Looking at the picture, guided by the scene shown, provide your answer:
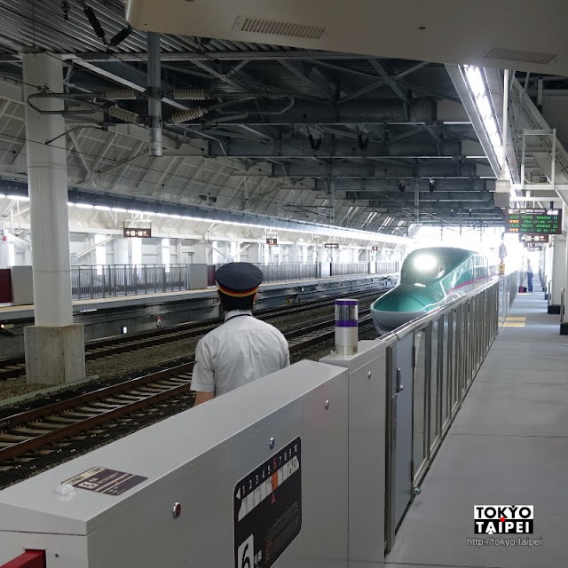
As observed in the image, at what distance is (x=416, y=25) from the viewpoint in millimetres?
2906

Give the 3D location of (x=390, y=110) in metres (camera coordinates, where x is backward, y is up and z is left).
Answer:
(-13.78, 3.87, -2.37)

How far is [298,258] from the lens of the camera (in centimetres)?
4631

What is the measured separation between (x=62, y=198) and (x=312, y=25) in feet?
28.3

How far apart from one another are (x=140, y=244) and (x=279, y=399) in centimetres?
3018

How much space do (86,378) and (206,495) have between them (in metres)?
10.2

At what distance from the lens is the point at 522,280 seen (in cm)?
3803

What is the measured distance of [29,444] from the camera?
6.98 meters

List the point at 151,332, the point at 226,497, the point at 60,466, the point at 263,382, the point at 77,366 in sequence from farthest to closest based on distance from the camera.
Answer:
the point at 151,332, the point at 77,366, the point at 263,382, the point at 226,497, the point at 60,466

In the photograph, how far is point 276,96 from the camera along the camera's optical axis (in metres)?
10.5

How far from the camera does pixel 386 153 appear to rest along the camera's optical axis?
1827cm

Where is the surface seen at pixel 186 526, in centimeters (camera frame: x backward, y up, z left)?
(-154, -60, 24)

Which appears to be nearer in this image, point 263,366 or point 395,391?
point 263,366

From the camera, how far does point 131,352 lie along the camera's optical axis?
14453 millimetres

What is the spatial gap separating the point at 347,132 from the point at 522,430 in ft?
42.8

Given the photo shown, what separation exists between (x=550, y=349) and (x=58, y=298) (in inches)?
352

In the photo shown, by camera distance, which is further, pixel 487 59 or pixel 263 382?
pixel 487 59

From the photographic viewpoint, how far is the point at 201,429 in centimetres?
180

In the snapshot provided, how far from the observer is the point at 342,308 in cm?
306

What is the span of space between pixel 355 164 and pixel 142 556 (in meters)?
22.7

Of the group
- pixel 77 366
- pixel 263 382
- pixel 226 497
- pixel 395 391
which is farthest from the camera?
pixel 77 366

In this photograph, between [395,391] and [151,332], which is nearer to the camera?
[395,391]

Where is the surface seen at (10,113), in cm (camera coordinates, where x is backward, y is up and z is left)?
(-1628, 450, 722)
